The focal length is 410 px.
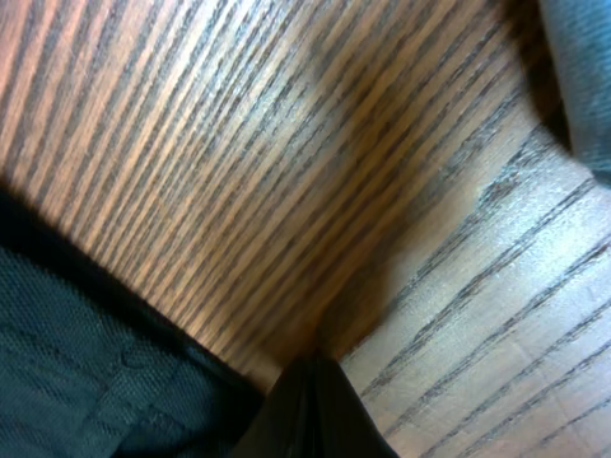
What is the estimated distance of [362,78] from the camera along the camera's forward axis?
7.0cm

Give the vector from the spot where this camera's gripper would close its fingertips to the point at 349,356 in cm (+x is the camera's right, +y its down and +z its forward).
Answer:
(0.9, -0.5, 0.0)

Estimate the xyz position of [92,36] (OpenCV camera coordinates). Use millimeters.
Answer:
(-38, -34, 73)

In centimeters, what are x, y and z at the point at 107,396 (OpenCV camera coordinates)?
(-4.7, 4.0, 9.8)

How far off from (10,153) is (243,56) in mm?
54

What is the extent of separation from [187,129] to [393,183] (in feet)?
0.131

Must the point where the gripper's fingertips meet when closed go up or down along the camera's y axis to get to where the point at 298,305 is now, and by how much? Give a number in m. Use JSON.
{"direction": "up", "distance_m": 0.017}

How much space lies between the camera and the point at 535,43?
0.210ft

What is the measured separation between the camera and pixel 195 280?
9.2 centimetres

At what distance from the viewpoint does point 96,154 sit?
0.083 meters

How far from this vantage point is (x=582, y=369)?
0.088 metres

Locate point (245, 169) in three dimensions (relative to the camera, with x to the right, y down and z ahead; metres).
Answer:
(-0.012, -0.011, 0.080)

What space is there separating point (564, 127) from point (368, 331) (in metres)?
0.055

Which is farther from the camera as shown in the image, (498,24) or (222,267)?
(222,267)

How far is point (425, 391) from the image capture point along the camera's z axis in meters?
0.096

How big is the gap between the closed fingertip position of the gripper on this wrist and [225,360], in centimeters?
2.2

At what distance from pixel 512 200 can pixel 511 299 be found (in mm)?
22

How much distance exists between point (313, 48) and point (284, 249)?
39 mm

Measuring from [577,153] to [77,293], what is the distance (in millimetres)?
98

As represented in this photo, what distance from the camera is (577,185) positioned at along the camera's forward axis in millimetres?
72

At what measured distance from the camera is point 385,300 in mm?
87

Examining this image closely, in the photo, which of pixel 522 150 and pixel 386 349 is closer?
pixel 522 150

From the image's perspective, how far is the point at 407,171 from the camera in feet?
0.247

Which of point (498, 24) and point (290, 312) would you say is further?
point (290, 312)

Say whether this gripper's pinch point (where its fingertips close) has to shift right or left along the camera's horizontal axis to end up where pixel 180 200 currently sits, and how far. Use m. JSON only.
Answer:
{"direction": "left", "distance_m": 0.027}
